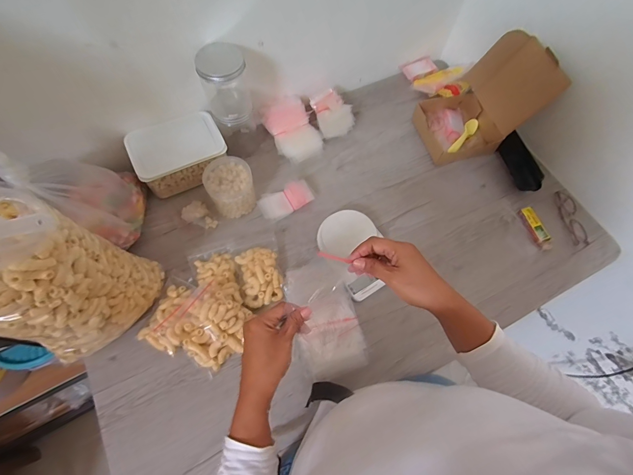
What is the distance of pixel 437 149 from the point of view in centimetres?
78.4

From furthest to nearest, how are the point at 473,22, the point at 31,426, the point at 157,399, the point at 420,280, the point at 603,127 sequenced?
the point at 31,426 → the point at 473,22 → the point at 603,127 → the point at 157,399 → the point at 420,280

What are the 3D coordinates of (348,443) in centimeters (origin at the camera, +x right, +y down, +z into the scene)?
(2.9, 19.1, 30.7)

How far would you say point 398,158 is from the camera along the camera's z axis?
2.650 ft

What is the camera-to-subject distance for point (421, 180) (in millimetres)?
795

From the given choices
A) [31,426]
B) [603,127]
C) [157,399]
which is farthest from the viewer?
[31,426]

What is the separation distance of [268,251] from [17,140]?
0.49m

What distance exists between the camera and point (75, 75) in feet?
1.87

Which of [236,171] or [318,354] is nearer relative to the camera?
[318,354]

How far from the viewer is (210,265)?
0.66 m

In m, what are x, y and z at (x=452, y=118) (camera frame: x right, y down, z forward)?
(0.335, -0.293, 0.815)

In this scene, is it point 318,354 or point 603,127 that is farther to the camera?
point 603,127

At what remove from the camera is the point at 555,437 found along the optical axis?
0.23 m

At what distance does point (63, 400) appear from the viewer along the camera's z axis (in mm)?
1006

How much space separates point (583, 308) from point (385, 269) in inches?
33.76

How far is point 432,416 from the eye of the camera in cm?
28.0

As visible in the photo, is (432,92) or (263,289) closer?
(263,289)

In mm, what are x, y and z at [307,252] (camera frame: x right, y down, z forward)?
(-19, 32, 709)

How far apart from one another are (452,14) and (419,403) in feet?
3.12

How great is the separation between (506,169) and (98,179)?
2.863 feet

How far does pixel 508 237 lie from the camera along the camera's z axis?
2.402ft

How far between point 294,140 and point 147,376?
1.890ft

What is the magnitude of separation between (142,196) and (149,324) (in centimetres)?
26.1
